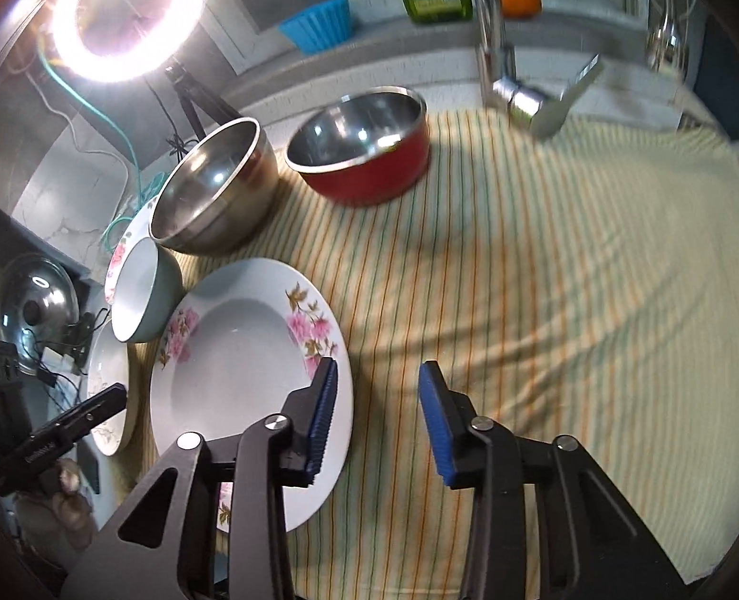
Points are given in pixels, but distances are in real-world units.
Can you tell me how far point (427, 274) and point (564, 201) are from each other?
0.124 meters

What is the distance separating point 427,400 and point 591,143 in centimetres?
26.7

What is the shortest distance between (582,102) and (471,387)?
384 mm

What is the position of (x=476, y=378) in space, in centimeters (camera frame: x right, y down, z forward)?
(6.4, 4.7, 16.3)

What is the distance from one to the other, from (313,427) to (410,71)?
0.438 meters

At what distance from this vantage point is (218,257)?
27.3 centimetres

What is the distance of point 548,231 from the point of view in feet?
0.577

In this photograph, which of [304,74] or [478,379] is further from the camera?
[304,74]

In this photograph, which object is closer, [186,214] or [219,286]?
[219,286]

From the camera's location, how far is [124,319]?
0.238 metres

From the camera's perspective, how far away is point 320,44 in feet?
1.003

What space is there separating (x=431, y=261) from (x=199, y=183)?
267mm

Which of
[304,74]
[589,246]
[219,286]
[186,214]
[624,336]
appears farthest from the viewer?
[304,74]

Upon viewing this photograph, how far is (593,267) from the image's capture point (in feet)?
0.513

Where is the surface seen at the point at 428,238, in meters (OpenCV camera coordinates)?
(0.042, -0.044, 0.205)

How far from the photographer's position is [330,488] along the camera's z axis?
141mm

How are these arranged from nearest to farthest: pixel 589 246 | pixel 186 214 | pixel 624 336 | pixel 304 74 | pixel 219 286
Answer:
pixel 624 336
pixel 589 246
pixel 219 286
pixel 186 214
pixel 304 74

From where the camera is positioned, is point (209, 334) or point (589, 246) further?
point (209, 334)

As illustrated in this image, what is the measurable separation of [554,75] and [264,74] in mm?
454

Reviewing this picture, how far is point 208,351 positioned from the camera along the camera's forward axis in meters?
0.227

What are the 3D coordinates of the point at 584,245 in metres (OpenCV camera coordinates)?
(0.150, -0.038, 0.163)

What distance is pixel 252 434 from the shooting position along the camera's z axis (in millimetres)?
70

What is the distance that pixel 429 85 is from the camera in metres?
0.333
